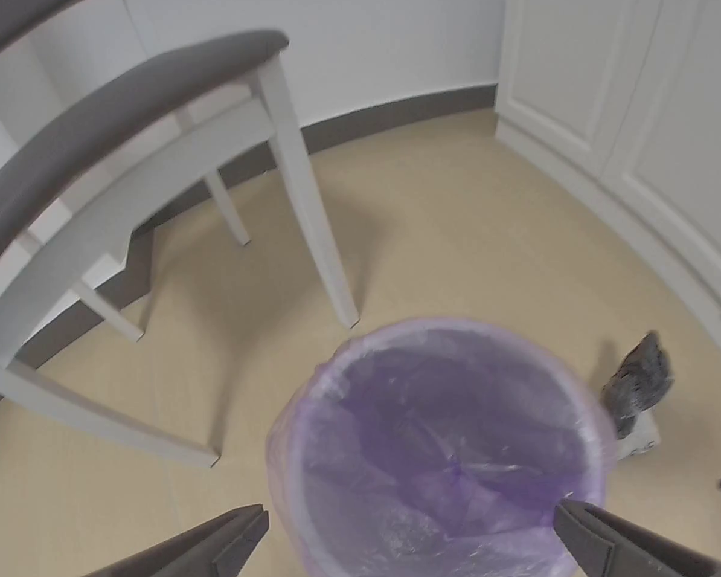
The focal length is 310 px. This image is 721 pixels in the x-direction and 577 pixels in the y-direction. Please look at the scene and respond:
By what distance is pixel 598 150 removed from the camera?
0.562 m

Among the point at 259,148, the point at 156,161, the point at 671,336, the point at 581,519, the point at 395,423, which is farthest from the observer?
the point at 259,148

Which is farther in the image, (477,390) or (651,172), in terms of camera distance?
(651,172)

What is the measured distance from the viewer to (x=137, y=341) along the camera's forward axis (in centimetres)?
62.8

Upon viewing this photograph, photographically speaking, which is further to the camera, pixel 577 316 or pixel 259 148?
pixel 259 148

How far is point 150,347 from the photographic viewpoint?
609mm

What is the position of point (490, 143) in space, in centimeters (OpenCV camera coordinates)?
(37.8, -45.6, 88.5)

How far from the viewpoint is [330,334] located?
1.790 feet

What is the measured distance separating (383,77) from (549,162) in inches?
20.86

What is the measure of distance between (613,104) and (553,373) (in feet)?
2.072

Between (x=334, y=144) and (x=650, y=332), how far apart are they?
0.951 meters

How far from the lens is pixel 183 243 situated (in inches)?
31.70

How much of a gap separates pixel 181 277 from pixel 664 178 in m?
1.055

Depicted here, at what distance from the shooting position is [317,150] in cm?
96.3

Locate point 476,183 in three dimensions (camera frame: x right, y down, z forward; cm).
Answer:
(28.4, -27.3, 75.8)

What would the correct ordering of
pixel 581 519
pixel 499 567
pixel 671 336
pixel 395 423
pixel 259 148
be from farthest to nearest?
pixel 259 148 → pixel 671 336 → pixel 395 423 → pixel 499 567 → pixel 581 519

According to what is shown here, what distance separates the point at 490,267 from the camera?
58.3 centimetres

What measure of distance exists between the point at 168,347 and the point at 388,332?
1.814 feet

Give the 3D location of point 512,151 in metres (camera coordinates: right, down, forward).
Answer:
(0.433, -0.424, 0.848)

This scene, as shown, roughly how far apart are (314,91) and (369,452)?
3.032ft

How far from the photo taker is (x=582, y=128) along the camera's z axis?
0.583 metres

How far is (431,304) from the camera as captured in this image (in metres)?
0.550

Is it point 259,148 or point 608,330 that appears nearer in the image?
point 608,330
